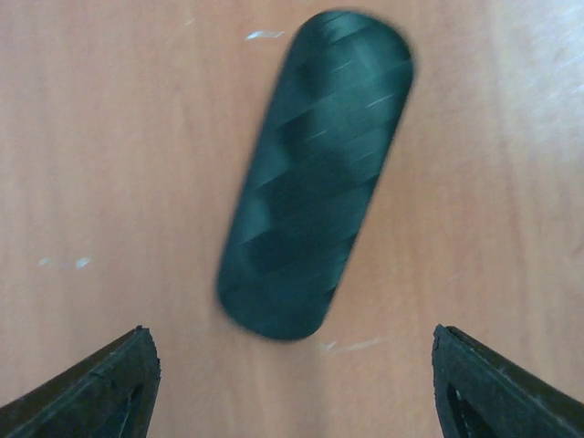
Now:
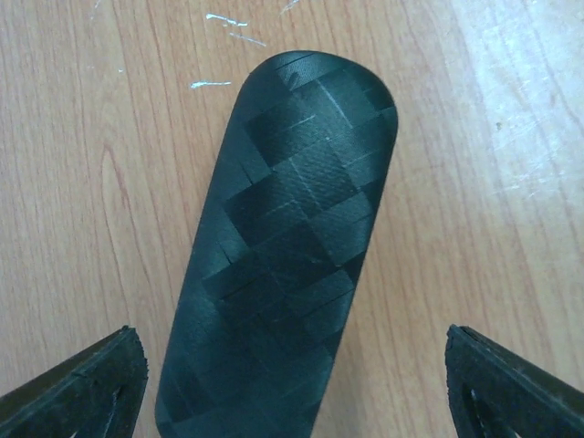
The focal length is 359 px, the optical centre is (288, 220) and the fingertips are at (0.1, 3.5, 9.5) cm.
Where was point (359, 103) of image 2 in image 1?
[383, 55]
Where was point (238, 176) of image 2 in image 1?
[284, 111]
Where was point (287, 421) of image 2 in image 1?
[308, 300]
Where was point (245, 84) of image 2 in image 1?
[293, 36]
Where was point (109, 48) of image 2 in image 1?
[181, 1]
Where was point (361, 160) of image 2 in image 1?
[380, 102]
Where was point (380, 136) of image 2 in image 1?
[398, 83]
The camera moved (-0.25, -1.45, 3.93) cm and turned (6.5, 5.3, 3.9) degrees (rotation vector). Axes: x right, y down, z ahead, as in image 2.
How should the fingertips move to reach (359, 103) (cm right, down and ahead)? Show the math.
Same point in image 1: (383, 55)
Lens distortion: small
Corrected for the turn = (383, 55) rotated by (-6.5, -5.3, -3.9) degrees = (336, 100)
Parallax in x = 336 - 359 = -23 px
Pixels from centre = 336 - 288 = 48 px
Depth = (focal length * move right - pixels from centre * move ahead) / parallax = (359 * (-0.25) - 48 * 3.93) / (-23) = (-89.75 - 188.64) / (-23) = -278.39 / (-23) = 12.1 cm
Right of the camera = (x - centre x) * depth / focal length = (359 - 288) * 12.1 / 359 = 2.4 cm
Down from the camera = (y - centre y) * depth / focal length = (103 - 220) * 12.1 / 359 = -3.9 cm
Offset = (right, down, depth) - fingertips = (2.4, -3.9, 12.1) - (0.1, 3.5, 9.5) = (2.3, -7.4, 2.6) cm
Between the fingers? no
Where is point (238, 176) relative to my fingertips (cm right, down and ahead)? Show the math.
Same point in image 1: (284, 111)
Lens distortion: small
Corrected for the turn = (284, 111) rotated by (-6.5, -5.3, -3.9) degrees = (245, 155)
Parallax in y = 155 - 176 = -21 px
Pixels from centre = 155 - 220 = -65 px
Depth = (focal length * move down - pixels from centre * move ahead) / parallax = (359 * (-1.45) - (-65) * 3.93) / (-21) = (-520.55 - (-255.45)) / (-21) = -265.1 / (-21) = 12.6 cm
Right of the camera = (x - centre x) * depth / focal length = (238 - 288) * 12.6 / 359 = -1.8 cm
Down from the camera = (y - centre y) * depth / focal length = (176 - 220) * 12.6 / 359 = -1.5 cm
Offset = (right, down, depth) - fingertips = (-1.8, -1.5, 12.6) - (0.1, 3.5, 9.5) = (-1.9, -5.0, 3.1) cm
Between the fingers? no
